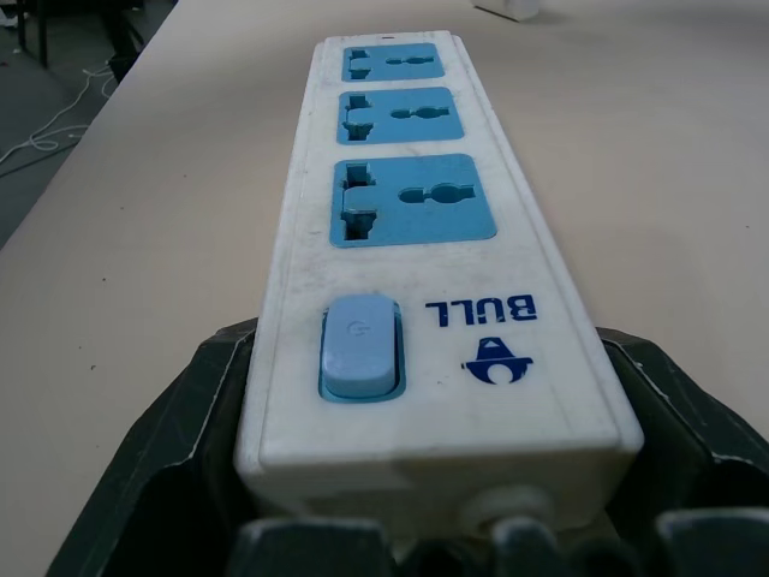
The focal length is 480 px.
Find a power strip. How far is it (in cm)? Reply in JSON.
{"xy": [434, 393], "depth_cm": 6.5}
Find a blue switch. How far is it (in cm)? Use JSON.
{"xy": [362, 349], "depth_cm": 6.6}
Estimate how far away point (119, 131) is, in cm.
21.7
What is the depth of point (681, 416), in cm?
6.1
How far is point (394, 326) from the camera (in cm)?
7.0
